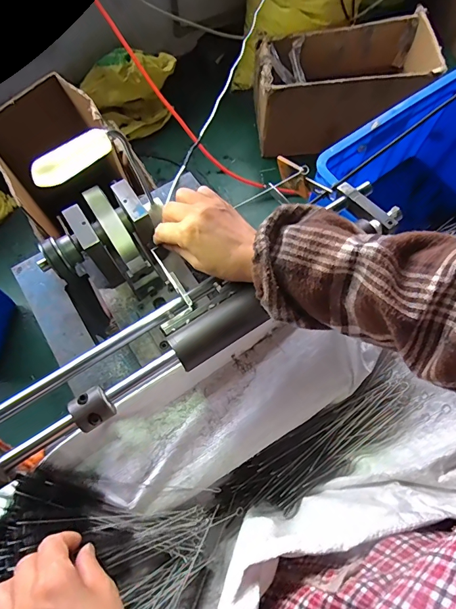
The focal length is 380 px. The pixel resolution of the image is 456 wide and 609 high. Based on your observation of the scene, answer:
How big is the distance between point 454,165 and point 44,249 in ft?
3.022

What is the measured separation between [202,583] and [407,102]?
2.799 ft

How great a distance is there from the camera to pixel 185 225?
0.394 m

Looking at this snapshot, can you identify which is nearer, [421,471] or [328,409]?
[421,471]

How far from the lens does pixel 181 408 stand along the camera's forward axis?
477mm

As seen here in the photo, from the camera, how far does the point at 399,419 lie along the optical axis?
0.498 meters

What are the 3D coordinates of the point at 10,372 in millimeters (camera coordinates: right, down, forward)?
(-631, 197, 1110)

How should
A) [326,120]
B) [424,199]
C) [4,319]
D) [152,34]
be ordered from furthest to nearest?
[152,34], [326,120], [4,319], [424,199]

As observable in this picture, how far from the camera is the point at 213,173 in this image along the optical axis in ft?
4.436

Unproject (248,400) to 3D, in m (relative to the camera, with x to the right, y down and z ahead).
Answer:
(0.026, 0.120, 0.479)

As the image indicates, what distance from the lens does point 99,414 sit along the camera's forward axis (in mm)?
381

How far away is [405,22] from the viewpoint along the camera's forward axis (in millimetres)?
1194

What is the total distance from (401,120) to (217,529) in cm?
78.7

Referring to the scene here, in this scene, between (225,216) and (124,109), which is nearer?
(225,216)

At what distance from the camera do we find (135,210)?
44.5 centimetres

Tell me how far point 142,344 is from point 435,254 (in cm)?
35.1

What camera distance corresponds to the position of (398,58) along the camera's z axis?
128.8 cm

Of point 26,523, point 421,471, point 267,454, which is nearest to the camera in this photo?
point 26,523

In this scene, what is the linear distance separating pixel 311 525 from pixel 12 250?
123.0cm

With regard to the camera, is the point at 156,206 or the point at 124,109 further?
the point at 124,109

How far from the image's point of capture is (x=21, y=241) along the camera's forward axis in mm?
1285

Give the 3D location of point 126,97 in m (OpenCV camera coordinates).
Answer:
(-0.344, -0.701, 1.299)

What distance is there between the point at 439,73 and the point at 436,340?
1112 millimetres
